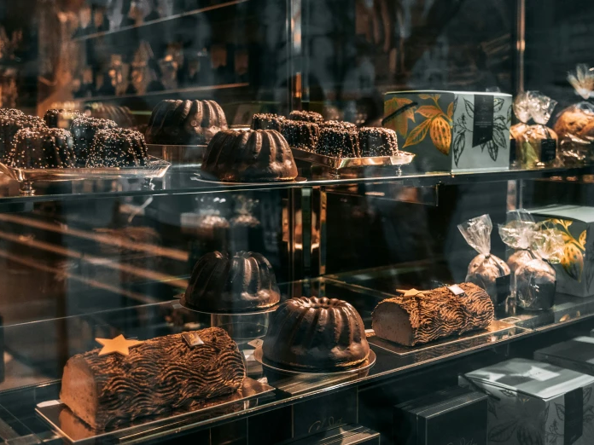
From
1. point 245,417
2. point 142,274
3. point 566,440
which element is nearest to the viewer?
point 245,417

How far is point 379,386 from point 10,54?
118 cm

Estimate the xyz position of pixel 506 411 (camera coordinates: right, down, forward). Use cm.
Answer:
(58, 53, 208)

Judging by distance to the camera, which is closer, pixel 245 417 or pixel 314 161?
pixel 245 417

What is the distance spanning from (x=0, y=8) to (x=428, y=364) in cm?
123

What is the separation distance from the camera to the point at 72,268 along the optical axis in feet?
5.53

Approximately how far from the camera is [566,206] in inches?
96.4

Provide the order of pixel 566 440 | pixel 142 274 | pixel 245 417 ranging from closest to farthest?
pixel 245 417, pixel 142 274, pixel 566 440

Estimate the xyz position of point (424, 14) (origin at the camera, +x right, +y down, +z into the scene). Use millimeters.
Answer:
(385, -628, 2260)

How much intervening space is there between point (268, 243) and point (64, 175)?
85cm

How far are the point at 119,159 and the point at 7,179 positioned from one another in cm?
21

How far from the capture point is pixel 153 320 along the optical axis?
171cm

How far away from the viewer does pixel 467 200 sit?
2410 millimetres

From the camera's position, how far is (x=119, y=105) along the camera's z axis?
67.4 inches

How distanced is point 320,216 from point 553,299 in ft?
2.42

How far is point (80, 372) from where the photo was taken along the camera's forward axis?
136cm

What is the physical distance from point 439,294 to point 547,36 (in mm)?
1009

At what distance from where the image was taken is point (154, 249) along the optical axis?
71.6 inches

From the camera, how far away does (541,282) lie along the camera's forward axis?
2.20m

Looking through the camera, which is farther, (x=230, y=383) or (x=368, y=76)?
(x=368, y=76)

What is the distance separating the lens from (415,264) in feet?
7.72

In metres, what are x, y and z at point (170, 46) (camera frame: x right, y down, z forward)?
(-0.31, -0.42, 1.79)

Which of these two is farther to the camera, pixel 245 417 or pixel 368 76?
pixel 368 76
